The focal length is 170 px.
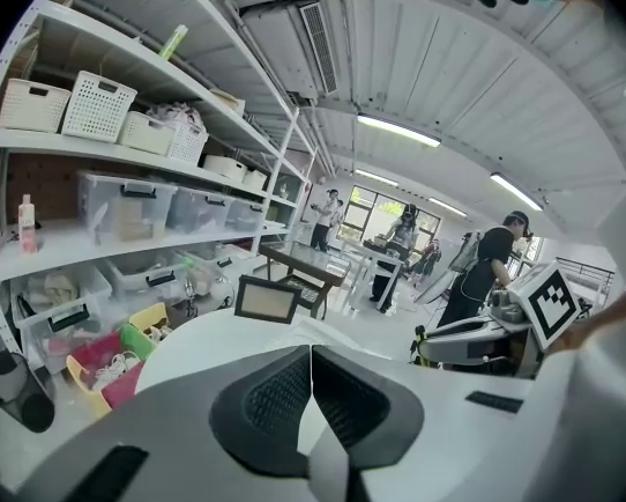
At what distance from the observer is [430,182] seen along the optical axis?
12.428 feet

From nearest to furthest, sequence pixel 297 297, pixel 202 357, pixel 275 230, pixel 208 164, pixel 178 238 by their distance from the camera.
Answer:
1. pixel 202 357
2. pixel 297 297
3. pixel 178 238
4. pixel 208 164
5. pixel 275 230

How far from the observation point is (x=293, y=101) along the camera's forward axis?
2274 mm

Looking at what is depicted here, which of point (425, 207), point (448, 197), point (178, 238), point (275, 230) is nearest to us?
point (178, 238)

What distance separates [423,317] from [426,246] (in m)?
2.574

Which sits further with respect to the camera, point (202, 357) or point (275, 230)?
point (275, 230)

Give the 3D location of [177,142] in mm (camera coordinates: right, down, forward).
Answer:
(-691, -570, 693)

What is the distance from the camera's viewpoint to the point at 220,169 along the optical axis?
114.3 cm

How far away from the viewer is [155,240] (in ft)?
2.399

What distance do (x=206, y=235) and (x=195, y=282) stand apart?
33.8 centimetres

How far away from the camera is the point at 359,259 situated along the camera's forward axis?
289.4 centimetres

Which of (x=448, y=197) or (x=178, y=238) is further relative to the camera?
(x=448, y=197)

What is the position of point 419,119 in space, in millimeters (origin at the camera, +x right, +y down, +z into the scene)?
(1582, -1977, 2068)

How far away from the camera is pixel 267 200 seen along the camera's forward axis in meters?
1.750

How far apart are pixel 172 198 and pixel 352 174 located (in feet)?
15.166

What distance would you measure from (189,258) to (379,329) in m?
2.093

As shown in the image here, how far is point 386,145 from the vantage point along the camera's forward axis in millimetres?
3210

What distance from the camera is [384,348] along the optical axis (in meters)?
1.605

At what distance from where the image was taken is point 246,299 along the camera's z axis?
397mm

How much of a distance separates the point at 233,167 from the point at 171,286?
0.935m

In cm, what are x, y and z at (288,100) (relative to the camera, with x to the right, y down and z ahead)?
(-35.7, -225.3, 217.0)

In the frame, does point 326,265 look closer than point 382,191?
Yes
